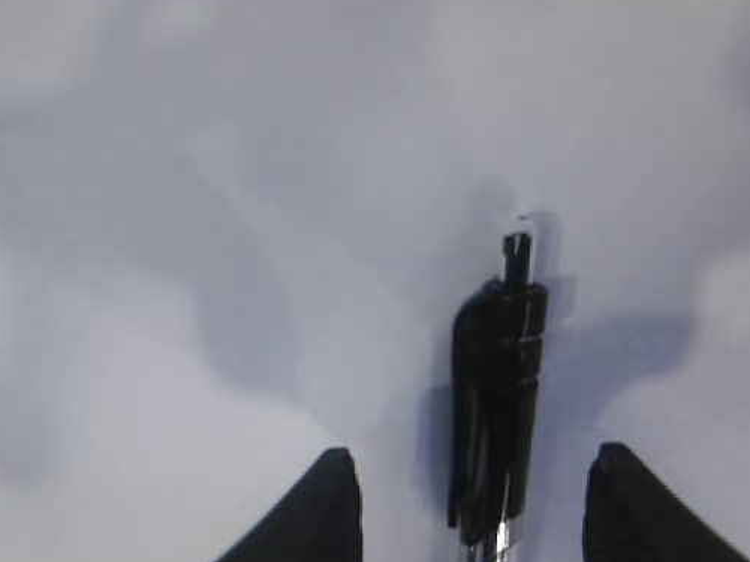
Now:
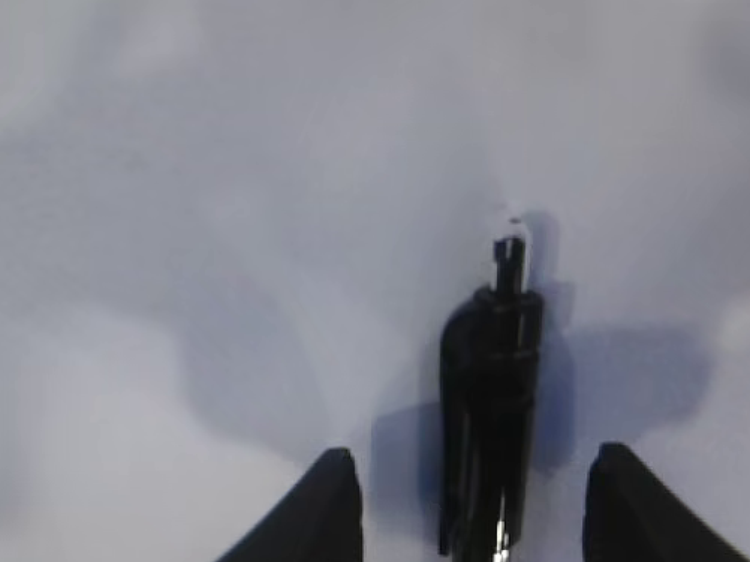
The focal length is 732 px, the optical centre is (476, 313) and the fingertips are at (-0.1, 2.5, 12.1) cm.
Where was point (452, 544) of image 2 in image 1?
[460, 518]
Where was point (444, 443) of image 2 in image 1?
[454, 421]
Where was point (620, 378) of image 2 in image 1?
[617, 363]
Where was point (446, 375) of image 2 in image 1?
[458, 360]
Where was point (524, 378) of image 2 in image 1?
[529, 362]
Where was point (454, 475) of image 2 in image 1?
[463, 454]
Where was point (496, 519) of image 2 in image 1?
[501, 496]
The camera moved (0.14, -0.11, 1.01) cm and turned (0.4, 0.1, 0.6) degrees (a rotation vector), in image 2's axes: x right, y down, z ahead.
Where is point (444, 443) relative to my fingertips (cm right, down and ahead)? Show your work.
Same point in image 1: (454, 421)
Lens distortion: small
With the camera's turn undone = (454, 421) rotated by (-0.4, -0.1, -0.6) degrees = (454, 426)
Parallax in y = 426 - 443 = -17 px
Pixels from centre = 426 - 313 = 113 px
Depth = (focal length × move down - pixels from centre × move ahead) / parallax = (732 × (-0.11) - 113 × 1.01) / (-17) = (-80.52 - 114.13) / (-17) = -194.65 / (-17) = 11.5 cm
Right of the camera = (x - centre x) × depth / focal length = (444 - 476) × 11.5 / 732 = -0.5 cm
Down from the camera = (y - centre y) × depth / focal length = (443 - 313) × 11.5 / 732 = 2.0 cm
From the fingertips = (right, down, depth) - fingertips = (-0.5, 2.0, 11.5) - (-0.1, 2.5, 12.1) = (-0.4, -0.5, -0.6) cm
Between the fingers? yes
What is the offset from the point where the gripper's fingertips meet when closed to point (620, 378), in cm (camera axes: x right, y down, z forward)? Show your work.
Same point in image 1: (617, 363)
Lens distortion: small
With the camera's turn undone = (617, 363) rotated by (-0.4, -0.1, -0.6) degrees = (616, 367)
Parallax in y = 367 - 378 = -11 px
Pixels from centre = 367 - 313 = 54 px
Depth = (focal length × move down - pixels from centre × move ahead) / parallax = (732 × (-0.11) - 54 × 1.01) / (-11) = (-80.52 - 54.54) / (-11) = -135.06 / (-11) = 12.3 cm
Right of the camera = (x - centre x) × depth / focal length = (620 - 476) × 12.3 / 732 = 2.4 cm
Down from the camera = (y - centre y) × depth / focal length = (378 - 313) × 12.3 / 732 = 1.1 cm
From the fingertips = (right, down, depth) - fingertips = (2.4, 1.1, 12.3) - (-0.1, 2.5, 12.1) = (2.5, -1.4, 0.2) cm
Between the fingers? maybe
